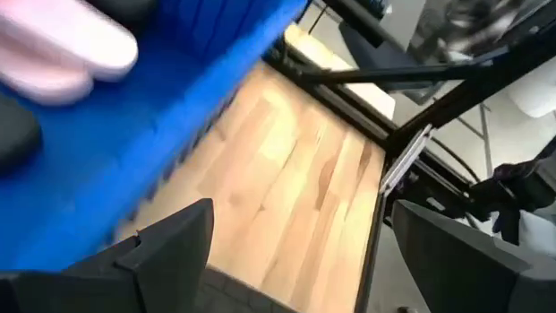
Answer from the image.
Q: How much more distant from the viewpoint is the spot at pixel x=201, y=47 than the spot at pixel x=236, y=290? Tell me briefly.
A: It's 191 mm deeper.
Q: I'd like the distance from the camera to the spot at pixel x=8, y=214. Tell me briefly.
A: The depth is 268 mm.
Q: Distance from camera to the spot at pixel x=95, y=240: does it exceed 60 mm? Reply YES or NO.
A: YES
